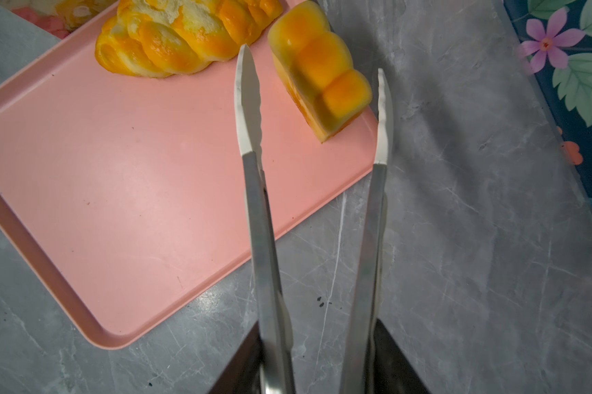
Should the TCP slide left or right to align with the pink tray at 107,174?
Left
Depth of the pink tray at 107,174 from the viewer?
About 245 mm
